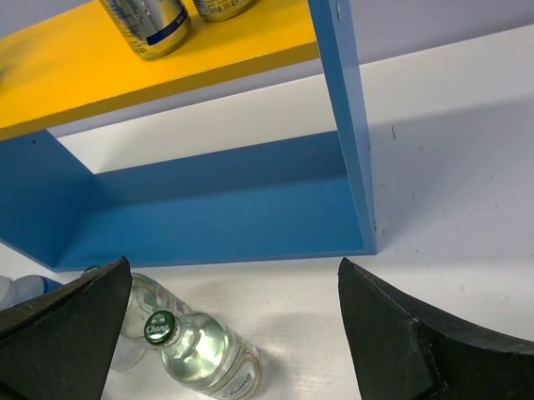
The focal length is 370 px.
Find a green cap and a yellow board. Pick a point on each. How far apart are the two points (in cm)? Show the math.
Green cap: pixel (159, 327), depth ≈ 27.8 cm
Yellow board: pixel (65, 70), depth ≈ 33.6 cm
Difference across the image ≈ 24.1 cm
Depth difference = 33.6 − 27.8 = 5.8 cm
Total distance = √(difference across the image² + depth difference²) = √(24.1² + 5.8²) = 24.8 cm
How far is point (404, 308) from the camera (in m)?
0.094
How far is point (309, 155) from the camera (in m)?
0.534
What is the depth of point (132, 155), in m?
0.703
